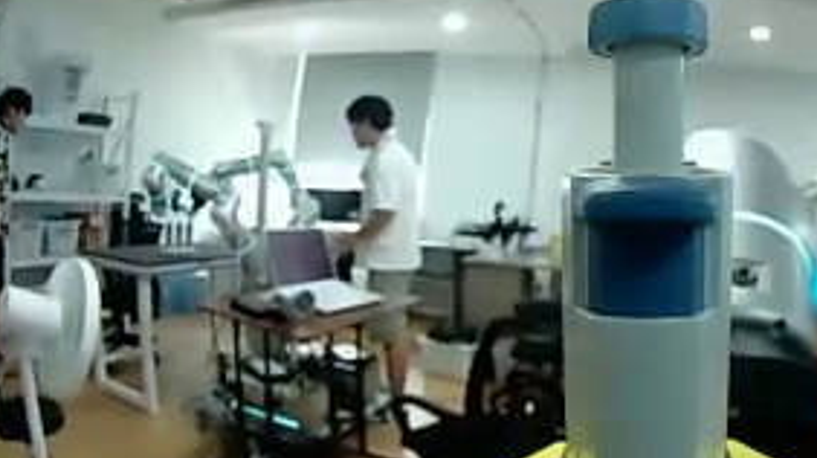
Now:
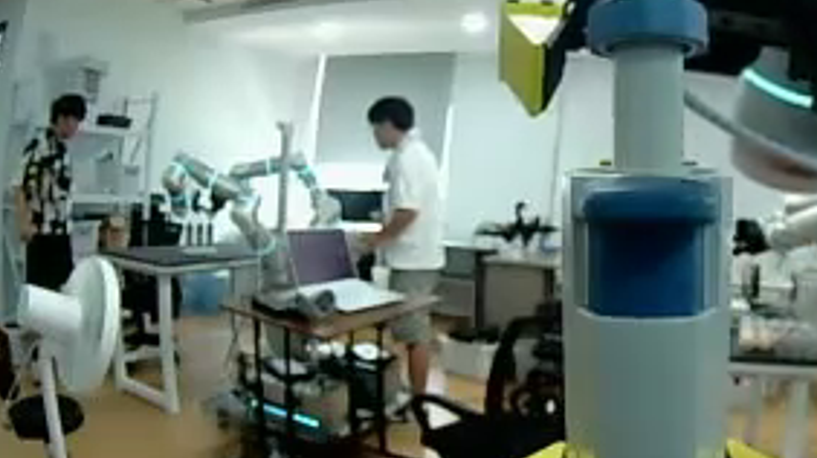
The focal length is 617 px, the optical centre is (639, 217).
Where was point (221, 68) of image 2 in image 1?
[201, 66]
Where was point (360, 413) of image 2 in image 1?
[340, 414]
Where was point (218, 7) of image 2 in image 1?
[200, 5]
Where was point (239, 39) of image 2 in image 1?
[219, 37]
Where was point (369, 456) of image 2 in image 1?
[349, 457]
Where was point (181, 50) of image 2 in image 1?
[161, 48]
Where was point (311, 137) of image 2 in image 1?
[290, 136]
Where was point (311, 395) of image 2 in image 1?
[291, 396]
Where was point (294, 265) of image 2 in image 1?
[272, 265]
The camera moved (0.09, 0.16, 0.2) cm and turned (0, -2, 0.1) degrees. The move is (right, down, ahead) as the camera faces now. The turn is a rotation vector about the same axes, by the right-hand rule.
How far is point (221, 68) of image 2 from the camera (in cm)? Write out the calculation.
Same point in image 1: (201, 66)
Lens distortion: too large to triangulate
Depth by eye: about 455.1 cm
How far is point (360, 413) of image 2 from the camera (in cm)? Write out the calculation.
Same point in image 1: (340, 414)
Lens distortion: too large to triangulate
Depth by eye: about 250.5 cm
